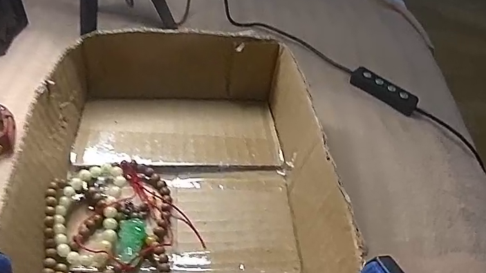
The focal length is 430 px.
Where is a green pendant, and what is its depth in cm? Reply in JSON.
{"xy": [133, 231], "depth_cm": 24.9}
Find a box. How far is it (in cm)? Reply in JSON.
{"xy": [218, 113], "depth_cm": 34.4}
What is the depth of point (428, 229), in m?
0.27
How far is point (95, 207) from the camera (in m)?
0.27
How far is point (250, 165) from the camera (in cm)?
30.3
